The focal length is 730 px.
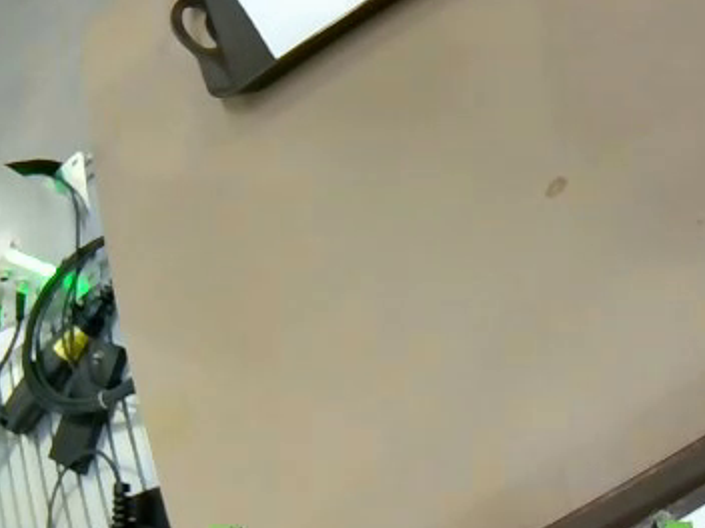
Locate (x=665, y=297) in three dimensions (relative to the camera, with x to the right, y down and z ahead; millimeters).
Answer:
(184, 18, 398)

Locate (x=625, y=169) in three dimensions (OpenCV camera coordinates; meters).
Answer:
(0.176, -0.064, 0.445)

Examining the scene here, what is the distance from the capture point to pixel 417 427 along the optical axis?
43.9 centimetres

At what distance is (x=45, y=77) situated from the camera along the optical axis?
2688mm

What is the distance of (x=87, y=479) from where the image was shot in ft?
2.42

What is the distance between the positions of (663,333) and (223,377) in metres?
0.31

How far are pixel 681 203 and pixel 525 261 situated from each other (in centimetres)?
10.7

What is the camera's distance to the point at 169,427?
20.95 inches

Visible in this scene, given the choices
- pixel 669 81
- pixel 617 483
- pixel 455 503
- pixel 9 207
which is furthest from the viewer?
pixel 9 207

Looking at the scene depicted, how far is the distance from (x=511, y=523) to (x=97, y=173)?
21.07 inches

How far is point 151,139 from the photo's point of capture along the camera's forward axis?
0.69 metres

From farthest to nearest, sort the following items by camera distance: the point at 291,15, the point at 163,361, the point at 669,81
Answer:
the point at 291,15 > the point at 163,361 > the point at 669,81

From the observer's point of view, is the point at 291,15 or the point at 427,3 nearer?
the point at 427,3

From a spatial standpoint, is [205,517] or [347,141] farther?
[347,141]

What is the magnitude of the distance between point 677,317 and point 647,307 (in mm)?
19

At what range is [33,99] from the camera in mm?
2665

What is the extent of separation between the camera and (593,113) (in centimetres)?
47.3

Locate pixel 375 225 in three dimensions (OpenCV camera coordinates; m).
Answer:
(0.016, -0.028, 0.517)

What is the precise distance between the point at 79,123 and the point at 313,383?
220.5cm

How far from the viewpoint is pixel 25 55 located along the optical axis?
113.94 inches

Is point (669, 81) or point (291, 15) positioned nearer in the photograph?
point (669, 81)

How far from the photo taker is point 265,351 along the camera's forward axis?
1.697 feet

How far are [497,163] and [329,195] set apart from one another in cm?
13.2
